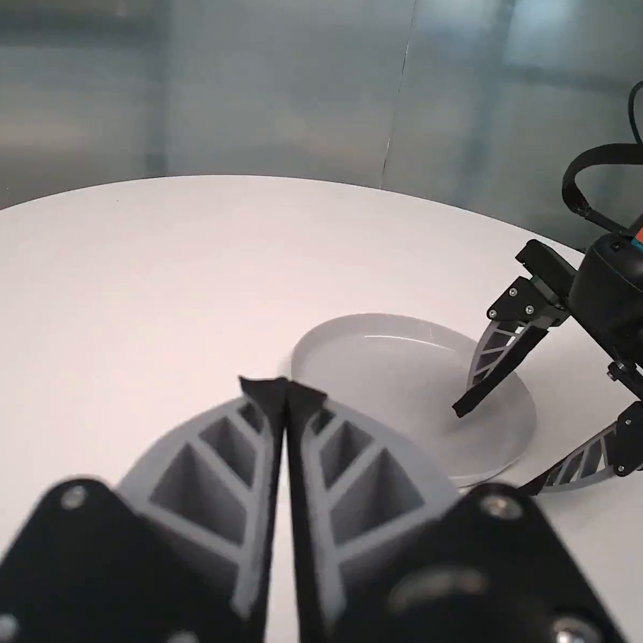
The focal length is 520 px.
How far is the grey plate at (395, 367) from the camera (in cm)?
40.5
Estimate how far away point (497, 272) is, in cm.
63.6
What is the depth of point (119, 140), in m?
0.862
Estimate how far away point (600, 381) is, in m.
0.448
